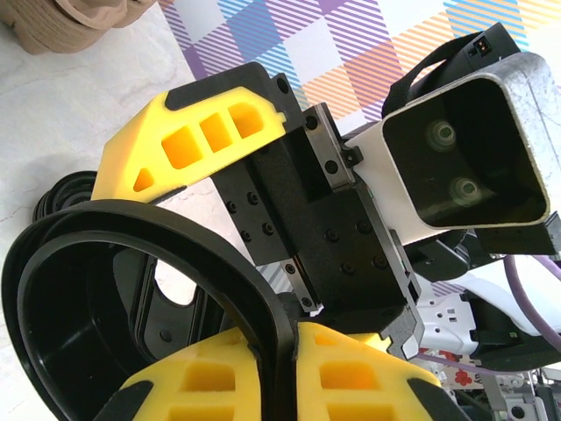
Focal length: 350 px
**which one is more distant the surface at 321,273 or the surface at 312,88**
the surface at 312,88

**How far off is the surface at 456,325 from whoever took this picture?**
approximately 39.6 centimeters

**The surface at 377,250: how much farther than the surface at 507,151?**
approximately 4.8 centimeters

